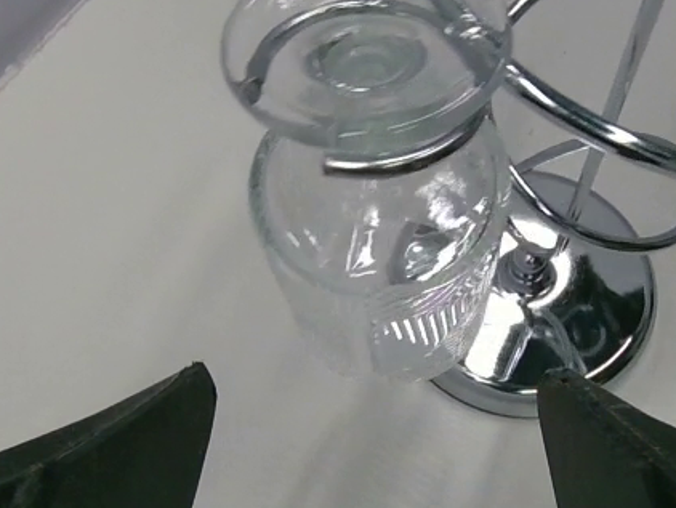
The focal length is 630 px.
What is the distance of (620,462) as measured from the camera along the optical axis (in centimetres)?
9.1

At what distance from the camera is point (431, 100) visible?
0.397ft

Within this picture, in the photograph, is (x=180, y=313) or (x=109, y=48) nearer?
(x=180, y=313)

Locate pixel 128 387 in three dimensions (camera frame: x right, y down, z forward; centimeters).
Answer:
(-11.4, 7.3, 34.9)

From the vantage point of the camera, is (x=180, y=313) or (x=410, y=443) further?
(x=180, y=313)

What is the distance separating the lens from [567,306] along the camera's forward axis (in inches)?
12.72

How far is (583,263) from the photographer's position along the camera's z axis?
334 mm

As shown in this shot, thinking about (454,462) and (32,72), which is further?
(32,72)

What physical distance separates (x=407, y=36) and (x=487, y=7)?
0.058 feet

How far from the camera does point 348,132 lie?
0.118 metres

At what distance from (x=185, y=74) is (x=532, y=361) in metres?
0.313

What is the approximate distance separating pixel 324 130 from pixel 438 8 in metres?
0.038

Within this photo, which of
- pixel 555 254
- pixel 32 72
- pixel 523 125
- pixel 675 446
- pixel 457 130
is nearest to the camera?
pixel 675 446

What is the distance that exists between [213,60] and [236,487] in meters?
0.300

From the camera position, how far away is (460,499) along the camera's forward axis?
0.981ft

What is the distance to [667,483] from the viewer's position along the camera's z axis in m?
0.076

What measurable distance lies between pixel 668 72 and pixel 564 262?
0.606 ft

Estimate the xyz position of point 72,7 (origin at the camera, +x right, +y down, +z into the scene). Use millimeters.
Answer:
(-200, -186, 510)

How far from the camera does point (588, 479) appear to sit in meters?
0.106

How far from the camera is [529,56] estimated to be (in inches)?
17.27

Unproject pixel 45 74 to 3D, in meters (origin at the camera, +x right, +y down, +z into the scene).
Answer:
(-0.208, -0.127, 0.477)

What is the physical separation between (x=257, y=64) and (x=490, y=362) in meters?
0.229

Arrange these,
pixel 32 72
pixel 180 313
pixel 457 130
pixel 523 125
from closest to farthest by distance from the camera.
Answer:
pixel 457 130 → pixel 180 313 → pixel 523 125 → pixel 32 72
